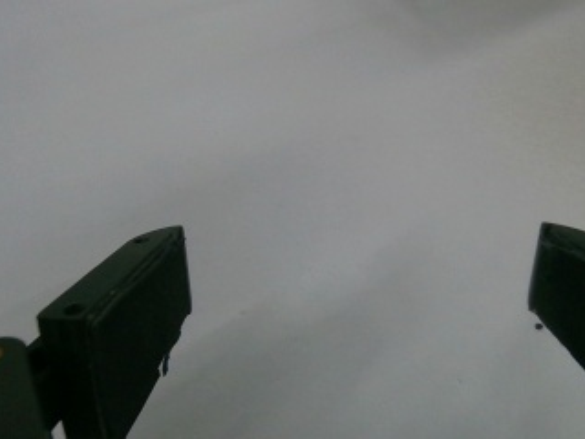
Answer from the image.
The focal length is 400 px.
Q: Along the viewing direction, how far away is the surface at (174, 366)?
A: 0.121 m.
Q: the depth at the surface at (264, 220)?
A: 0.155 m.
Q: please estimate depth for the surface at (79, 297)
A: 0.066 m.
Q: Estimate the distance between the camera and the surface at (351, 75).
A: 0.215 m.
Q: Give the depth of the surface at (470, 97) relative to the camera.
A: 0.210 m.
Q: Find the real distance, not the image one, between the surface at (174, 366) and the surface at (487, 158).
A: 0.160 m.
